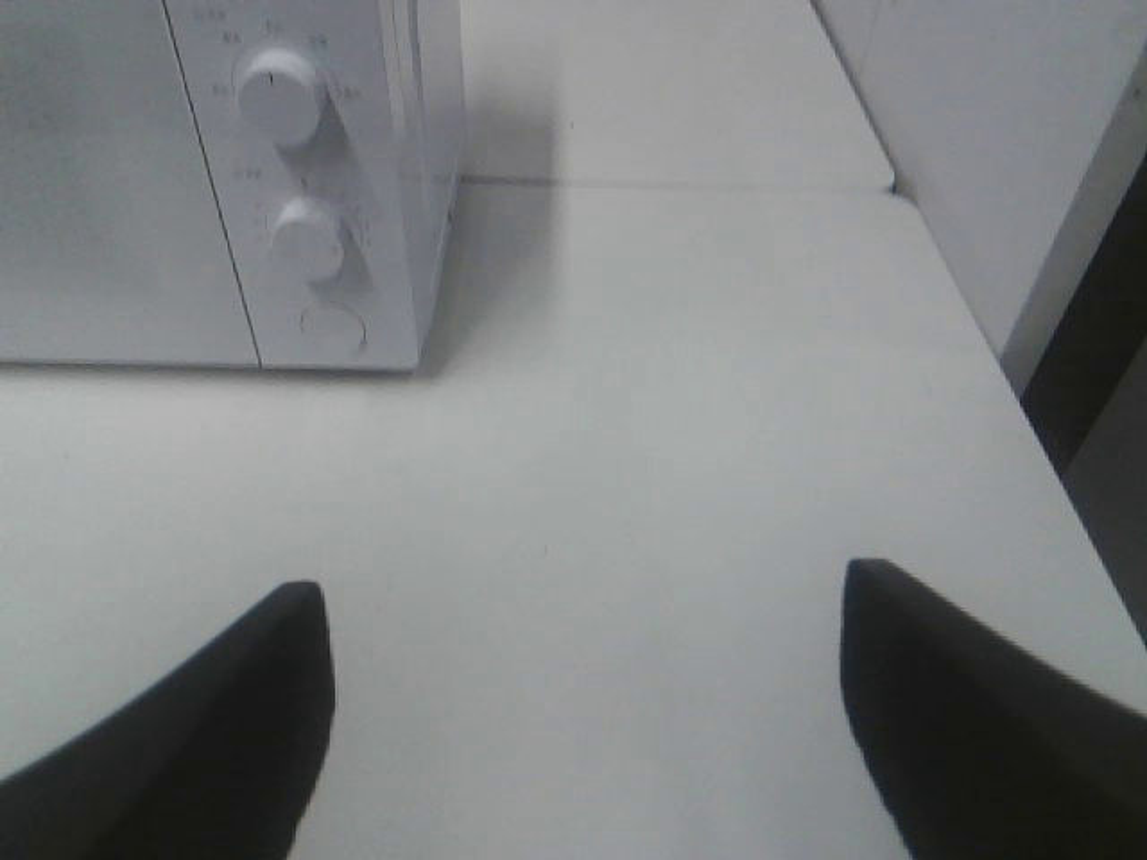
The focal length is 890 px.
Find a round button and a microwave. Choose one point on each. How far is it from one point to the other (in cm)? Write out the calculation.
Round button: at (280, 88), depth: about 39.7 cm
Microwave: at (228, 171), depth: about 43.8 cm
Difference in the image plane: about 4.7 cm
Depth difference = 43.8 - 39.7 = 4.1 cm
Straight-line distance = sqrt(difference in the image plane^2 + depth difference^2) = sqrt(4.7^2 + 4.1^2) = 6.2 cm
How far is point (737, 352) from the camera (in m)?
0.571
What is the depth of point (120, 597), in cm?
42.0
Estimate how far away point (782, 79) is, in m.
0.861
